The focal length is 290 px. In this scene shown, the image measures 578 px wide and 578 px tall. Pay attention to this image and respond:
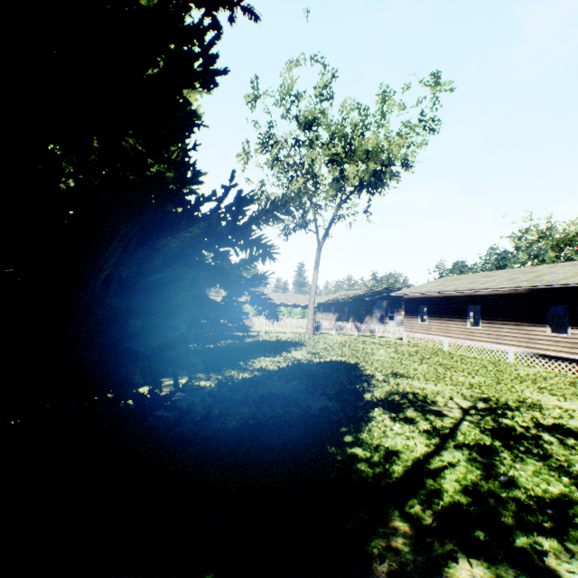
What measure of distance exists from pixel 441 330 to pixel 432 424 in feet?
60.6

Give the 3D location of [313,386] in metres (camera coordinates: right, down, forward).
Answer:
(0.72, 2.83, 8.43)

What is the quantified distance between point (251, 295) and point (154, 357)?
64 cm

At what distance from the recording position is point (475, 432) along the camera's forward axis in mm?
5949

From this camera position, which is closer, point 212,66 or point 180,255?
point 180,255

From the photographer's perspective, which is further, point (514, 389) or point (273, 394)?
point (514, 389)

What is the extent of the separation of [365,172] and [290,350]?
16.3 m

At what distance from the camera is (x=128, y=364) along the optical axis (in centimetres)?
161

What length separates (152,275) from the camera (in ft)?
9.10

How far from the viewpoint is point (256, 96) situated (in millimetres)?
23766

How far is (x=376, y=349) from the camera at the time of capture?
763 inches

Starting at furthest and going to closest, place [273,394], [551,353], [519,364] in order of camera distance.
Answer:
[519,364]
[551,353]
[273,394]

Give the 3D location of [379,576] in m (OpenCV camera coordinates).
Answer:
(0.77, 2.45, 2.46)

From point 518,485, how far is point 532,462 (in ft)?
3.74

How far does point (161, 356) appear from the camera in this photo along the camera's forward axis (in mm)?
1608

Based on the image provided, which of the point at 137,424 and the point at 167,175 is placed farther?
the point at 167,175

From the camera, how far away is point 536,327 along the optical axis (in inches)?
629

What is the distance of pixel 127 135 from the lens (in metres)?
3.31

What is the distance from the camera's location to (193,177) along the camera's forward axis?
304 cm

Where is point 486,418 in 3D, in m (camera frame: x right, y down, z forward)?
(4.67, 3.07, 6.84)

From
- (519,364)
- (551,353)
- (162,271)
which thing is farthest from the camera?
(519,364)

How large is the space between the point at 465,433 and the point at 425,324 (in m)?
20.0

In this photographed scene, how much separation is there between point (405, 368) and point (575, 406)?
5368 millimetres
